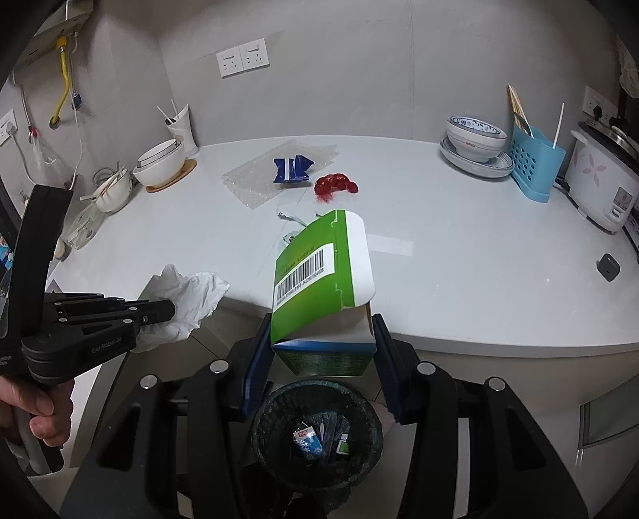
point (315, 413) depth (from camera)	64.8 cm
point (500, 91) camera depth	38.4 cm
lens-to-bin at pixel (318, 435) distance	59.8 cm
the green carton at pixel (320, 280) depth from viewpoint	8.5 cm
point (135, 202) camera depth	56.4 cm
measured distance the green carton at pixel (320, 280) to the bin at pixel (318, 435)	72.7 cm
